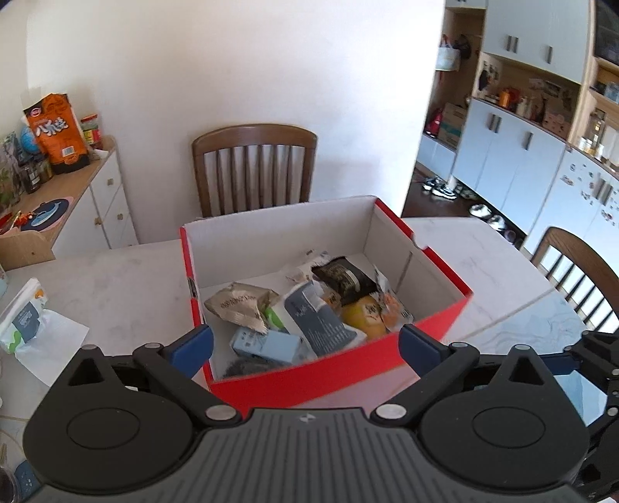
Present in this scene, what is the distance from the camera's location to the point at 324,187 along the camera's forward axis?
4.051 ft

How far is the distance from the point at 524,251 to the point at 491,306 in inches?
77.08

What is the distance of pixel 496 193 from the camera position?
6.571ft

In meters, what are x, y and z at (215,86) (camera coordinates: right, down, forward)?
(-0.305, -0.582, 0.825)

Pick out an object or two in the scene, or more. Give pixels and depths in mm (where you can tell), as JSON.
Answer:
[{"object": "tissue pack", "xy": [23, 321]}, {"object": "red cardboard box", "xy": [348, 360], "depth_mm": 231}, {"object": "yellow pack", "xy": [364, 315], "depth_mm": 321}, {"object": "dark blue packet", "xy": [321, 325], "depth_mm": 298}, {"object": "side cabinet", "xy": [77, 194], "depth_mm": 535}, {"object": "wooden chair", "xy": [255, 166], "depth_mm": 1057}]

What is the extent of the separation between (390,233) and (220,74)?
818 millimetres

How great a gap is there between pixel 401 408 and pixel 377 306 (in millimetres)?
278

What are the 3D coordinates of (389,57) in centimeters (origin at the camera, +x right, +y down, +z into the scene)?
(33.0, -79.2, 91.4)

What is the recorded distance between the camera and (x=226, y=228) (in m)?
0.349

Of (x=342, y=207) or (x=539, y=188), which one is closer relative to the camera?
(x=342, y=207)

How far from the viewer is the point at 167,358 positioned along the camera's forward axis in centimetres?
9.3

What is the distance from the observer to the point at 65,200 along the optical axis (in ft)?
1.638

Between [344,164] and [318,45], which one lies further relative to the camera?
[344,164]

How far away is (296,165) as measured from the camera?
3.515 feet

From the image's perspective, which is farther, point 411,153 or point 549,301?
point 411,153

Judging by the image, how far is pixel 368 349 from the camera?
23.2cm

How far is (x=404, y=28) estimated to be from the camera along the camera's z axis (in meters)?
0.833

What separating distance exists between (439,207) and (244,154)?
1912mm
